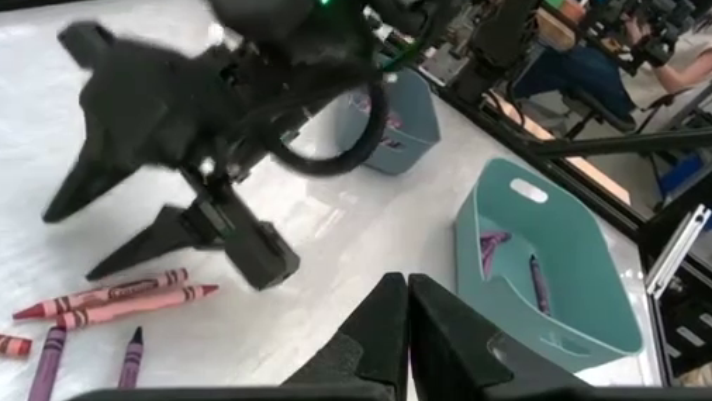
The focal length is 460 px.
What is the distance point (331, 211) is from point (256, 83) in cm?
21.7

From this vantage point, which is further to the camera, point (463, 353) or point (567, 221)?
point (567, 221)

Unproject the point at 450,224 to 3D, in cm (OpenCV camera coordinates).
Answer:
(10.7, 2.7, 51.0)

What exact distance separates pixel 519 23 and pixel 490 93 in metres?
0.129

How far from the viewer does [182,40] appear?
50.6 cm

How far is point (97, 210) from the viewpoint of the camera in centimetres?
31.2

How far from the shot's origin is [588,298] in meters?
0.448

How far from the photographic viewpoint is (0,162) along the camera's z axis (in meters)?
0.303

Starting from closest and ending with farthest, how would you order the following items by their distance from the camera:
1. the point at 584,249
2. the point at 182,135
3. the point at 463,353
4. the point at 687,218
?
the point at 463,353 → the point at 182,135 → the point at 584,249 → the point at 687,218

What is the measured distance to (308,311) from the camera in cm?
33.9

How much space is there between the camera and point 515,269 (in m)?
0.502

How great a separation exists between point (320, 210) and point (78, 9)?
0.312 meters

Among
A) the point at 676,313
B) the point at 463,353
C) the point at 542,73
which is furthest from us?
the point at 542,73

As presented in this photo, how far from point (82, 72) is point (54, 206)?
187 millimetres

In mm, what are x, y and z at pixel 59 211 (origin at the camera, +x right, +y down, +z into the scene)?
(-168, 7, 260)

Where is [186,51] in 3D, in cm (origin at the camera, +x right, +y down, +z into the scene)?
(-18.1, -15.9, 49.5)

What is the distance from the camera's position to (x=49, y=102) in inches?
14.05

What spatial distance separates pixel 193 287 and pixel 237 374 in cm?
6.5

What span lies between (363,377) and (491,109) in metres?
0.738

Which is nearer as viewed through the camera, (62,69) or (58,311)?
(58,311)

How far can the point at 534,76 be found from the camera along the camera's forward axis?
7.656ft

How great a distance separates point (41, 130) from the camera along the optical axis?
1.101 feet

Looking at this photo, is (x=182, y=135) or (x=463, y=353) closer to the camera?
(x=463, y=353)
